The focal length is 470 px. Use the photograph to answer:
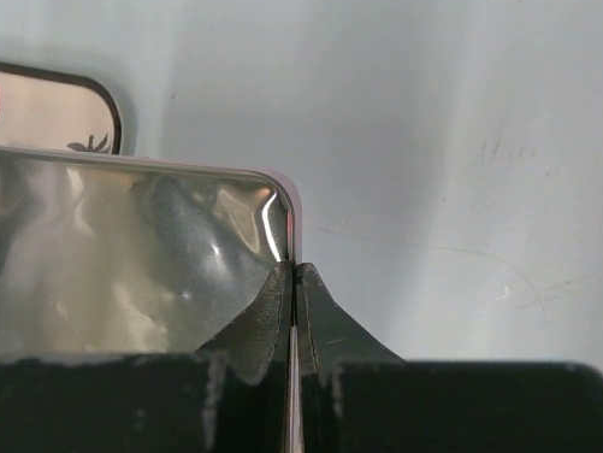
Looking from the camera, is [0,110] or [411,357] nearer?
[411,357]

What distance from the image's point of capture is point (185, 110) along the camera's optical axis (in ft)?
1.159

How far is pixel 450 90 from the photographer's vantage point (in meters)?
0.297

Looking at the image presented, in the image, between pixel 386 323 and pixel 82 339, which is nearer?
pixel 82 339

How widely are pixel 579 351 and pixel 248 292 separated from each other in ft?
0.721

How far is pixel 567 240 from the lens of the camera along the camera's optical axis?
0.933 ft

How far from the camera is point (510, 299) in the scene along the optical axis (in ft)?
0.972

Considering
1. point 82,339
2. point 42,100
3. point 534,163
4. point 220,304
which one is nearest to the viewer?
point 220,304

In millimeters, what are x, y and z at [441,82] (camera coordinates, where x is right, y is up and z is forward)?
(89, 92, 298)

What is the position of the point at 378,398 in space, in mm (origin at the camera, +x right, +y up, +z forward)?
(5, -12, 32)

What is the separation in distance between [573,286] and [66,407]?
1.025ft

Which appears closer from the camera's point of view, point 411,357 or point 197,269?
point 197,269

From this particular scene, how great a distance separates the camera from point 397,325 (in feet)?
1.045

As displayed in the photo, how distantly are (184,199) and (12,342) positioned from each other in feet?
0.392

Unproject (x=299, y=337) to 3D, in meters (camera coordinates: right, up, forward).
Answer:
(0.000, -0.021, 0.089)

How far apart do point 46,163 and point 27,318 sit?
0.077m

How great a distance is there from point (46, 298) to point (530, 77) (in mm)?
294

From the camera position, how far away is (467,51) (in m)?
0.292

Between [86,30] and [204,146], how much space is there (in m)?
0.144

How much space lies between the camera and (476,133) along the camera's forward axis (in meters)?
0.295

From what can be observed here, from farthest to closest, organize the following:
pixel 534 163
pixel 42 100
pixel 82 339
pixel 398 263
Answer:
pixel 42 100 → pixel 398 263 → pixel 534 163 → pixel 82 339

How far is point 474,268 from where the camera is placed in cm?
30.1

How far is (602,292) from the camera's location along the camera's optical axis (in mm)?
281
